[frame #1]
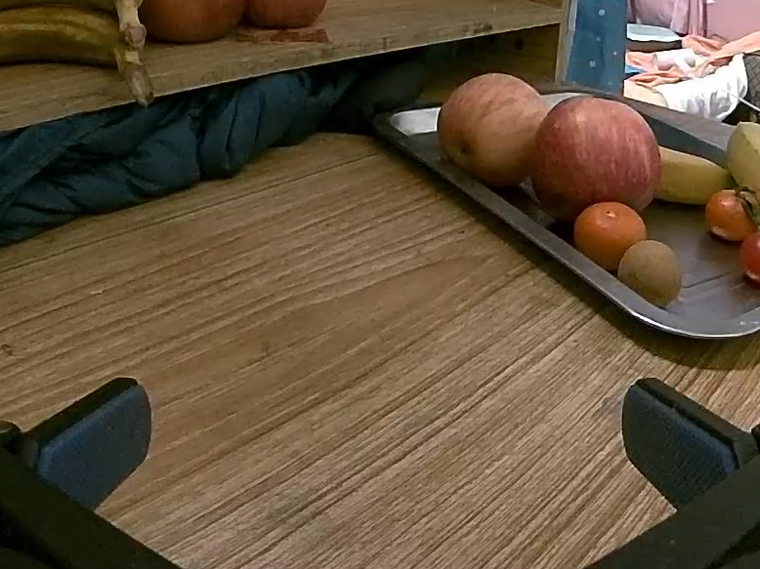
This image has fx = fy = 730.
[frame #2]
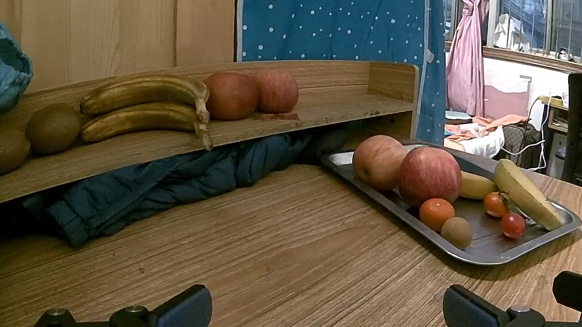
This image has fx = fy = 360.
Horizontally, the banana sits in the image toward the left.
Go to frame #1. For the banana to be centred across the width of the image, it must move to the right.
